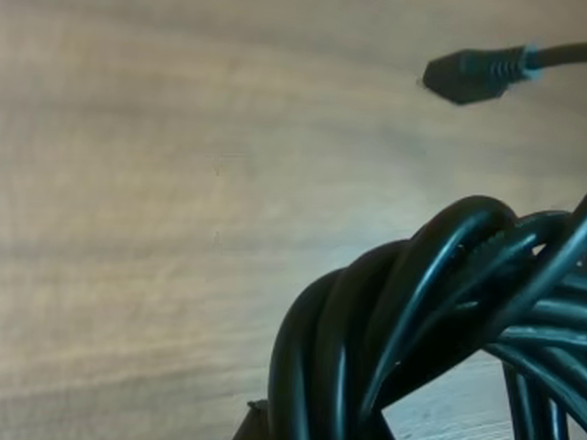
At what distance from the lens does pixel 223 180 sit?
268mm

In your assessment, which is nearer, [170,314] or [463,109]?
[170,314]

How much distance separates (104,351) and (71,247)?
0.148ft

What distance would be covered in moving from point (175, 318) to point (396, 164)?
0.494 ft

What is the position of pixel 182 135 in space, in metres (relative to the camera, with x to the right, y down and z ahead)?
(-0.051, -0.039, 0.260)

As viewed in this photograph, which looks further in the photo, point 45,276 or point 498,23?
point 498,23

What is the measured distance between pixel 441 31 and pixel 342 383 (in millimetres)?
309

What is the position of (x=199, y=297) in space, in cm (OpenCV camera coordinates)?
(-4.3, 3.6, 25.7)

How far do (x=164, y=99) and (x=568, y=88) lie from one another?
300mm

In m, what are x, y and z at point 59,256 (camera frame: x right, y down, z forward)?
(-0.095, 0.015, 0.231)

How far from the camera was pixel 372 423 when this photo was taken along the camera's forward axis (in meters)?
0.082

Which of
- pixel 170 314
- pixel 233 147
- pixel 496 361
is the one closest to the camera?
pixel 170 314

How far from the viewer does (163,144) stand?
25.5 centimetres

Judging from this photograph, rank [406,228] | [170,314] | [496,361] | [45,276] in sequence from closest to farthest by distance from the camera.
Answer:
1. [45,276]
2. [170,314]
3. [406,228]
4. [496,361]

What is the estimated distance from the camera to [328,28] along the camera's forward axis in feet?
1.000

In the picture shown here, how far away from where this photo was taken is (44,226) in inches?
9.01

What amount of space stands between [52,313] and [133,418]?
2.20 inches

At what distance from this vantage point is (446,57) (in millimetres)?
345

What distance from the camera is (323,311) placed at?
0.095 meters

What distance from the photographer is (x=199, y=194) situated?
26.2 centimetres

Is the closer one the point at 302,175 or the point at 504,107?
the point at 302,175

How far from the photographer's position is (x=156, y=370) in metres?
0.244

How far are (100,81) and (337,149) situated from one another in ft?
0.399
